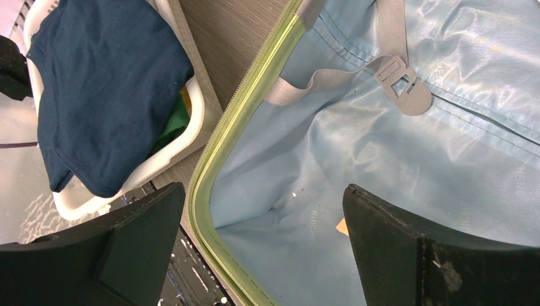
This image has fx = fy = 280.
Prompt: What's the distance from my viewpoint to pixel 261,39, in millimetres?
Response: about 353 mm

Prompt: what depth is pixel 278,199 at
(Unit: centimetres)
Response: about 31.2 cm

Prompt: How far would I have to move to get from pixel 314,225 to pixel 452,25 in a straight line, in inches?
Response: about 8.9 in

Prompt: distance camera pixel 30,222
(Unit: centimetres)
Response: about 58.8 cm

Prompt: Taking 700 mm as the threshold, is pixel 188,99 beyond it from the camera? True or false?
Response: false

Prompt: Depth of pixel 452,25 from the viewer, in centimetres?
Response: about 23.5 cm

